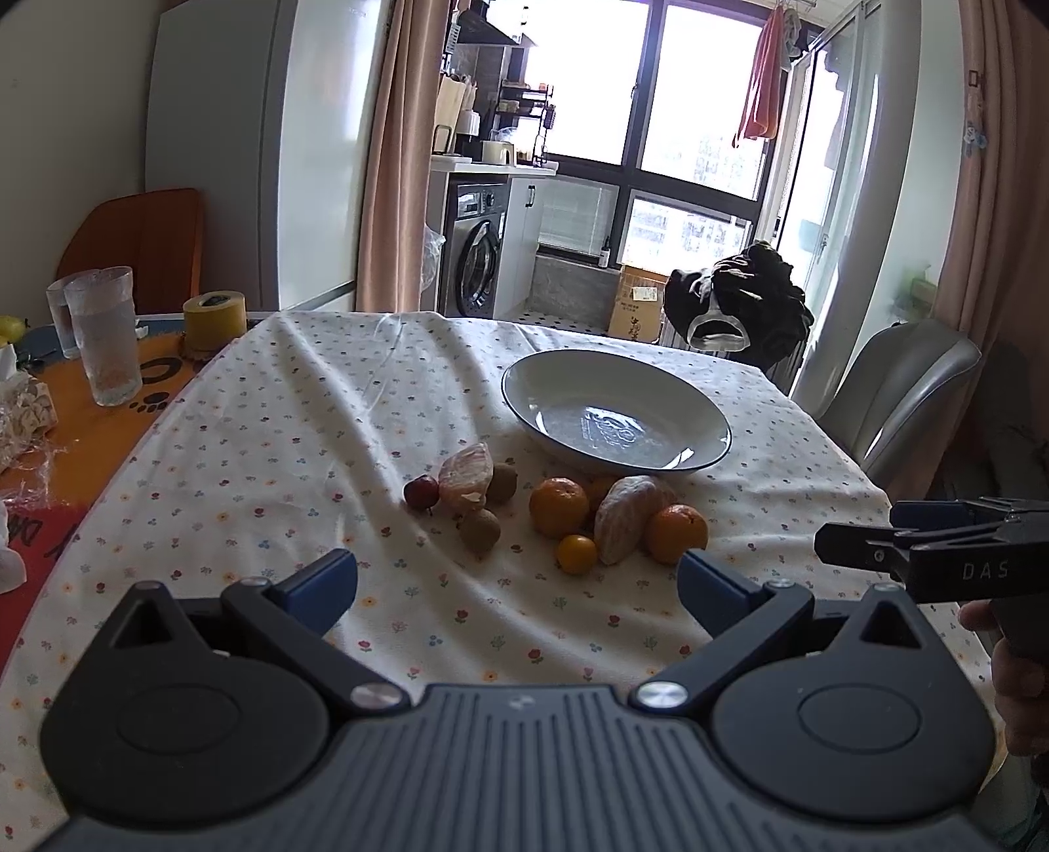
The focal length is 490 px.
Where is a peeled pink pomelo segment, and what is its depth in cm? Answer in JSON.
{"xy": [464, 477], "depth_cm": 30.6}
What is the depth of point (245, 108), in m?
0.731
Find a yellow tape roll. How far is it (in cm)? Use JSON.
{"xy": [216, 318], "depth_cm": 45.8}
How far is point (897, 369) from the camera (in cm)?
97.8
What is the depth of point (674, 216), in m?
2.571
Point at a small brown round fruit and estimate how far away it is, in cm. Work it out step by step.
Location: (478, 531)
Opposite edges: (465, 545), (495, 516)
Size in pixels = √((495 − 465)² + (545 − 516)²) = 42 px
True size ≈ 2.5 cm
Depth = focal length × true size ÷ size in pixels = 490 × 2.5 ÷ 42 = 29.2 cm
